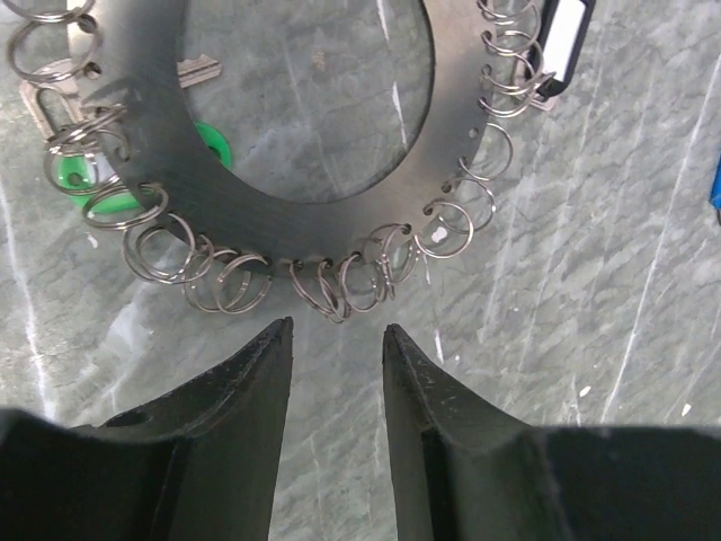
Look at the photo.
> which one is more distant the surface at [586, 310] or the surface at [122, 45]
the surface at [586, 310]
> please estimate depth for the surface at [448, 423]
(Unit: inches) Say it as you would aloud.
three inches
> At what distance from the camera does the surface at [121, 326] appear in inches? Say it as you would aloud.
six inches
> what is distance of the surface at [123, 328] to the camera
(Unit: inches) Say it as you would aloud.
six inches
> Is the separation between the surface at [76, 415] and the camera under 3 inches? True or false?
false
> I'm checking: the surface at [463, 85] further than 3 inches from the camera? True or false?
true
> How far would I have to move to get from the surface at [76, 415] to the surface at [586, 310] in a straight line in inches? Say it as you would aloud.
nine inches
